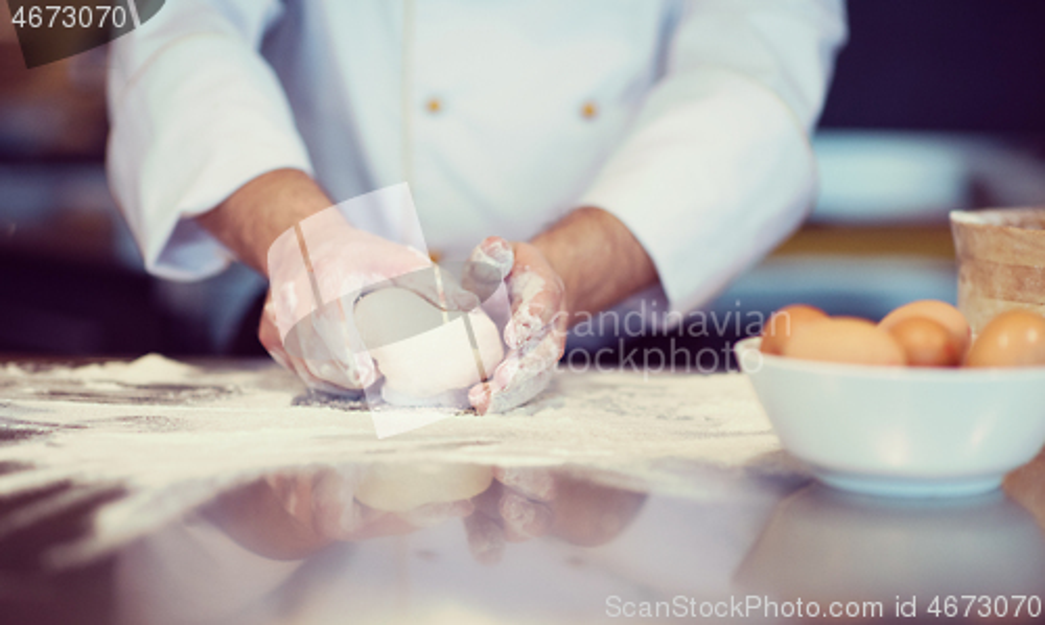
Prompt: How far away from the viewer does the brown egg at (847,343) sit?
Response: 576 mm.

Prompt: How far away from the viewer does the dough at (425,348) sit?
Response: 757 mm.

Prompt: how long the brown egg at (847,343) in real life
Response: 55 mm.

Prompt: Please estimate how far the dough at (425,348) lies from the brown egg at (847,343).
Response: 285 mm.

